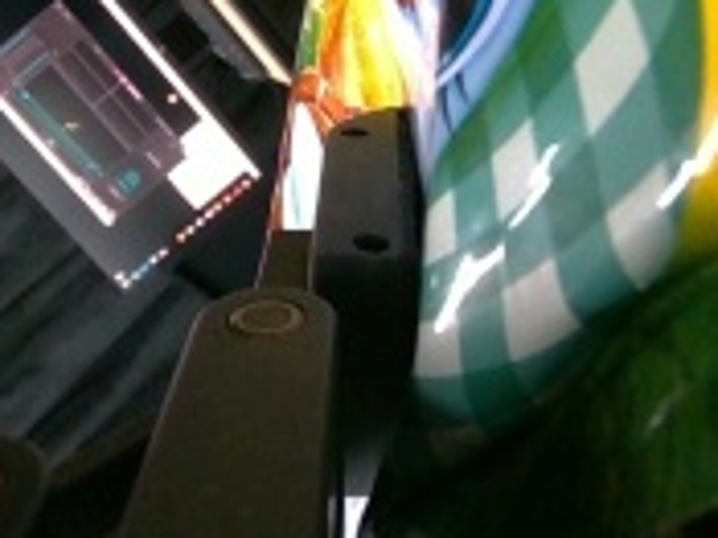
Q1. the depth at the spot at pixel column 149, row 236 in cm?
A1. 172.8 cm

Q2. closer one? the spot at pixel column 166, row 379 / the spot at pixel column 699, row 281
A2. the spot at pixel column 699, row 281

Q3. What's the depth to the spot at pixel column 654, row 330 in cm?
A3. 6.6 cm

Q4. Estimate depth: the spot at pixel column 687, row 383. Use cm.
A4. 6.3 cm

